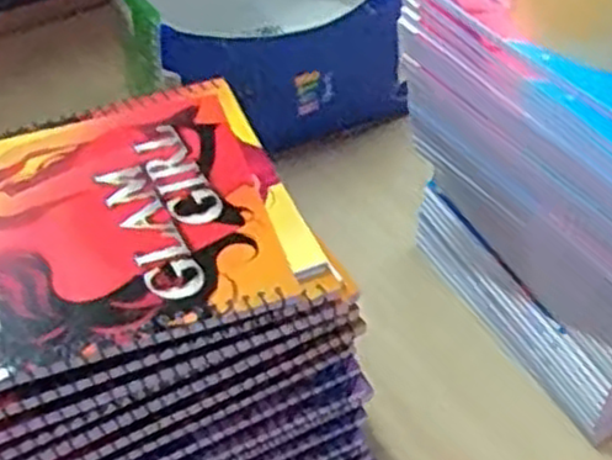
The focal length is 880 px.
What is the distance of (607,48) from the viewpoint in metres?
0.398

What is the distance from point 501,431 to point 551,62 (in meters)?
0.225

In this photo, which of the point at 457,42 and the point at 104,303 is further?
the point at 457,42

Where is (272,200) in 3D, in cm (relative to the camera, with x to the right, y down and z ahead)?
(-1.4, -1.3, 40.2)

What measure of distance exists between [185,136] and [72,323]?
0.395 ft

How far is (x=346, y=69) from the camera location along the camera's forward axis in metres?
0.682

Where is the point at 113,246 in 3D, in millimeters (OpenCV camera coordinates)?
(-78, 6, 376)

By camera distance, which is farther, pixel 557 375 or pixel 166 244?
pixel 557 375

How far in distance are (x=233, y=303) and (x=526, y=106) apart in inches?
6.98

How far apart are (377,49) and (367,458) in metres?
0.337

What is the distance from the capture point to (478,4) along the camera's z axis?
440mm

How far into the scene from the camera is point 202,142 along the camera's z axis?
16.63 inches

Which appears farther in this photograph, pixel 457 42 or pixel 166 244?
pixel 457 42

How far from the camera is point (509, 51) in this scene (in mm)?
415

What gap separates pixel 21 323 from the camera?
1.156 ft

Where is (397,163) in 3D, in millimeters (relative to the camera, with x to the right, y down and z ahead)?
(75, -55, 723)

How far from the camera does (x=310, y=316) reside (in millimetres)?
368

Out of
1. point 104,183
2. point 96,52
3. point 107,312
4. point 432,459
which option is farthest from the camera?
point 96,52

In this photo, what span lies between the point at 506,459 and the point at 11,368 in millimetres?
288

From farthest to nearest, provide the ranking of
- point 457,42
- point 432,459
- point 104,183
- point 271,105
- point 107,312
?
point 271,105, point 432,459, point 457,42, point 104,183, point 107,312

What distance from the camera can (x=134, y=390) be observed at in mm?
356

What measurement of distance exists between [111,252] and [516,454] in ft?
0.871

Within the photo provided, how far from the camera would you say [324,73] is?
67.3cm
